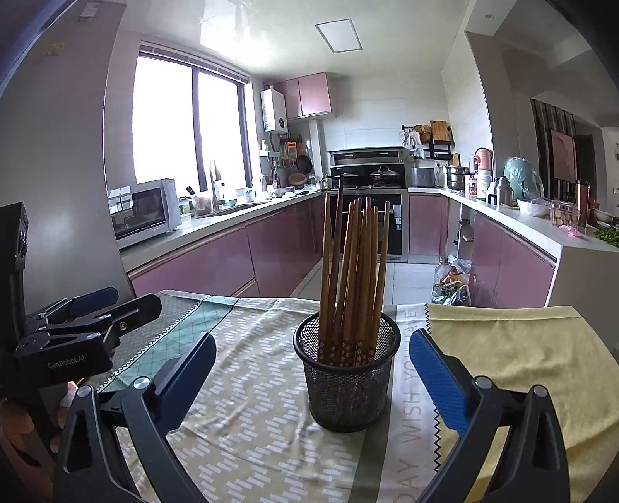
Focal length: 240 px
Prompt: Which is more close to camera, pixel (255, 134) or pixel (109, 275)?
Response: Pixel (109, 275)

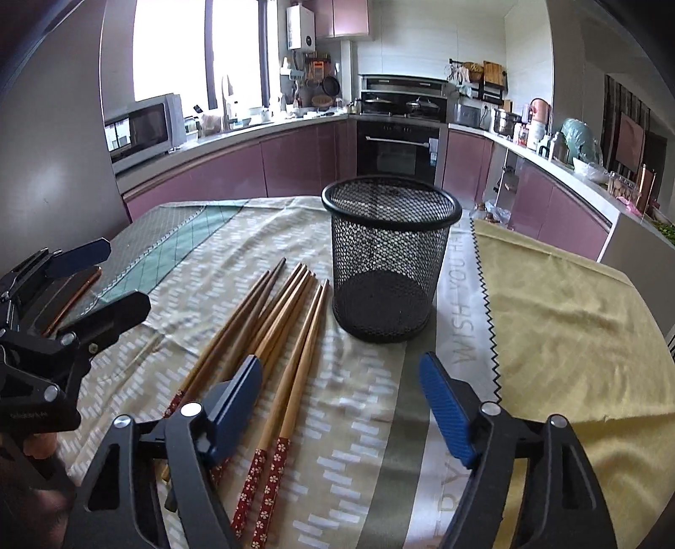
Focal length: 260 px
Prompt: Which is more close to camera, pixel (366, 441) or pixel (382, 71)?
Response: Pixel (366, 441)

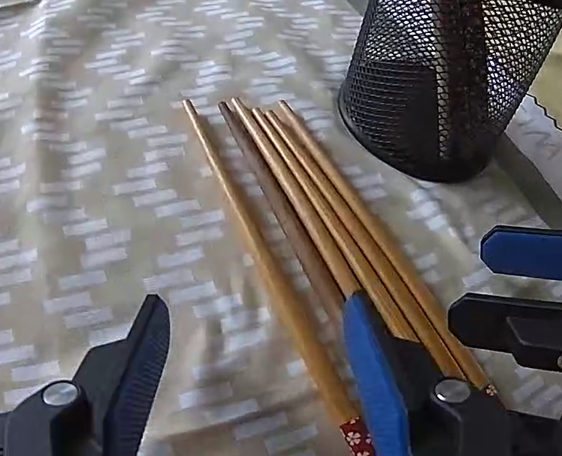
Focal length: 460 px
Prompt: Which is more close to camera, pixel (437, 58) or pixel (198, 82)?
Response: Pixel (437, 58)

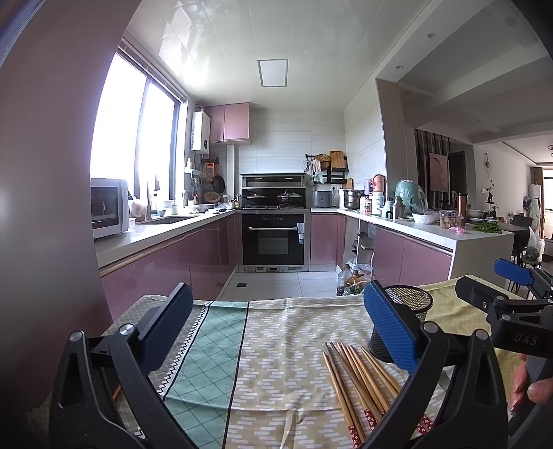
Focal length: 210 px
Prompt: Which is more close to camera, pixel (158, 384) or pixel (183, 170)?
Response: Pixel (158, 384)

